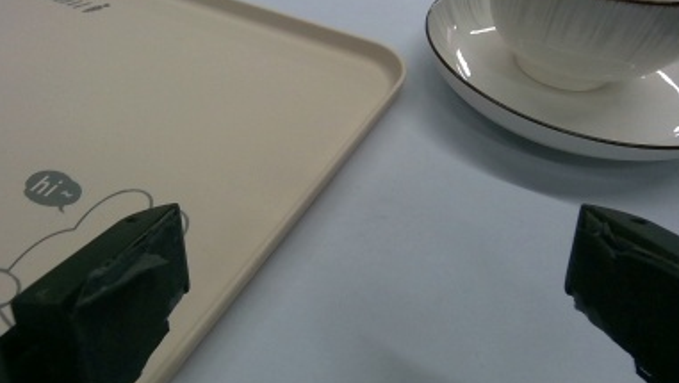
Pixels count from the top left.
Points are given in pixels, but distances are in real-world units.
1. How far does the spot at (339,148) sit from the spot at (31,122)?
17.5 centimeters
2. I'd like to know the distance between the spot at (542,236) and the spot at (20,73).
32.1 centimeters
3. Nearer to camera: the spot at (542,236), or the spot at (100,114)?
The spot at (542,236)
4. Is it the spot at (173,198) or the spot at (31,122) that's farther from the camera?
The spot at (31,122)
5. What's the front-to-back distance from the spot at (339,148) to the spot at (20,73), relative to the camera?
4.2 centimeters
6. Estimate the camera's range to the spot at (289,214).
17.2 centimeters
